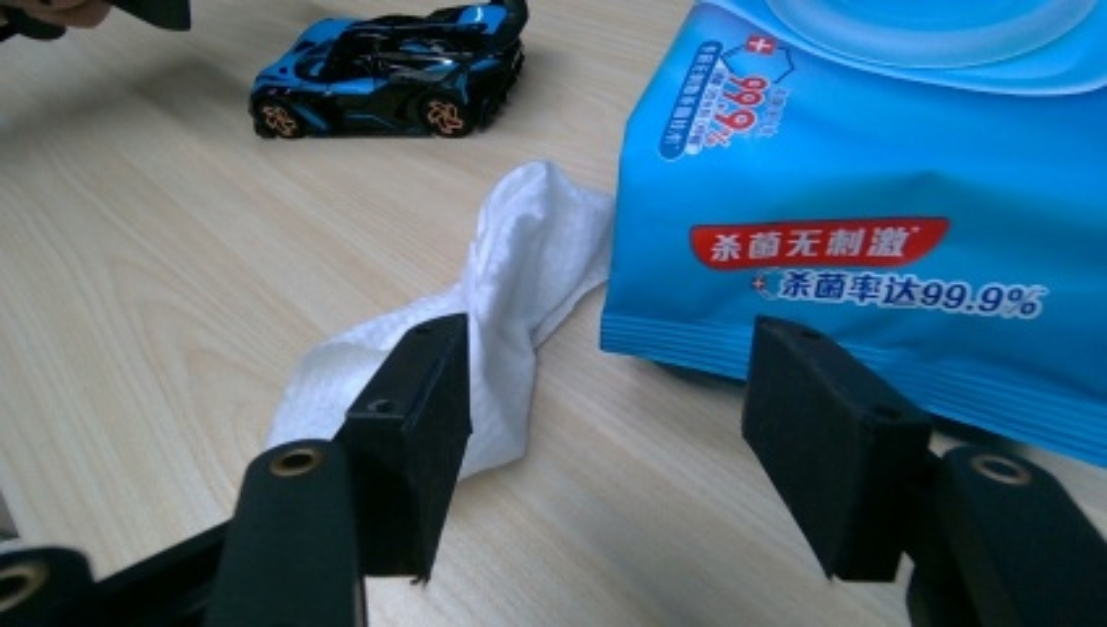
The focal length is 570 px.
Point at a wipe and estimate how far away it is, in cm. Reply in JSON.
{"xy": [870, 205], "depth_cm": 11.5}
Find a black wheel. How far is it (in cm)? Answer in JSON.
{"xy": [445, 113], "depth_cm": 24.5}
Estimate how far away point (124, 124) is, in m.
0.33
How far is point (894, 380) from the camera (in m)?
0.13
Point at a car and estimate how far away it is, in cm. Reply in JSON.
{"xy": [392, 74], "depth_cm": 24.4}
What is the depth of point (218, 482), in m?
0.17
